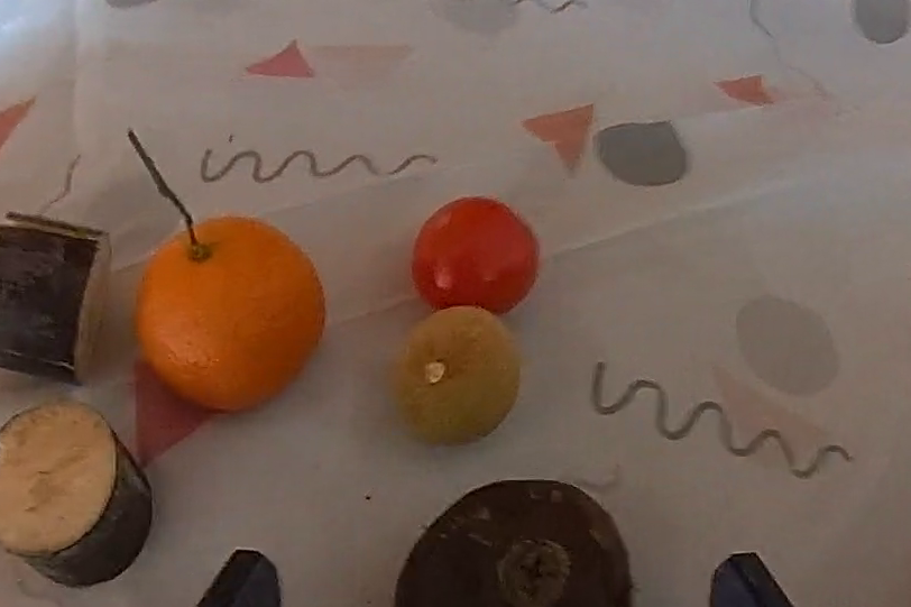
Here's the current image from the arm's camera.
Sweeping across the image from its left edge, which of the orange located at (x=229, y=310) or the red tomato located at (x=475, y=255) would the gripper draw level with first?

The orange

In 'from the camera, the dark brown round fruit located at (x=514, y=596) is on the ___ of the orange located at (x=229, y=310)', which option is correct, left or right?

Right

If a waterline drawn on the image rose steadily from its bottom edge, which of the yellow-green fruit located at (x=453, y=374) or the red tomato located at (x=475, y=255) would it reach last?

The red tomato

